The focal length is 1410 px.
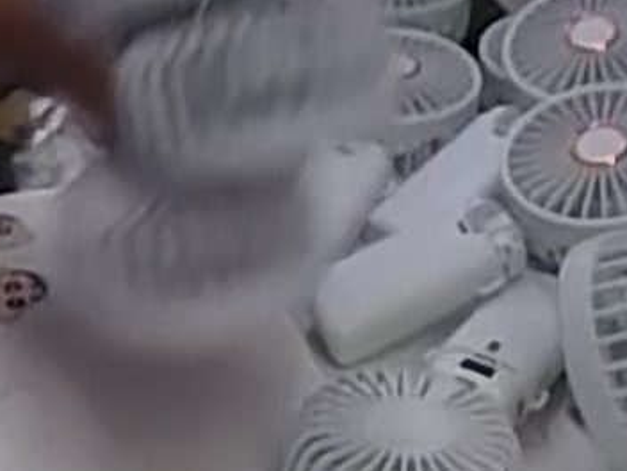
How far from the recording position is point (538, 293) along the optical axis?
1.966 ft

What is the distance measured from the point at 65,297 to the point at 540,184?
0.733ft

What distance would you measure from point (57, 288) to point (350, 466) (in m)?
0.220

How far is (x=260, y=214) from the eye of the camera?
421 mm

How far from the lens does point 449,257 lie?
615 mm

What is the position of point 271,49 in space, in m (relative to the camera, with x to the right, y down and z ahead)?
(-0.011, -0.052, 0.410)

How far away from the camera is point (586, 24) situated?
27.16 inches

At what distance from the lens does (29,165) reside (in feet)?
2.698

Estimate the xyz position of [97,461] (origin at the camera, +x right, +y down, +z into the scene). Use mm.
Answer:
(-86, 90, 564)

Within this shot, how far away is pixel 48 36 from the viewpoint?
52.6 cm

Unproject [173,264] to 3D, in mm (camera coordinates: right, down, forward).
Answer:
(-45, 10, 463)

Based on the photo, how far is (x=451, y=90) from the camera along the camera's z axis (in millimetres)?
733

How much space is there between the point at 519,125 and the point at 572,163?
1.80 inches

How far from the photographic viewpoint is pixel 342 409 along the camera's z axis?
52.3cm

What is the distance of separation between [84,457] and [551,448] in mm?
190

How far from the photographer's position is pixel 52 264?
2.190ft
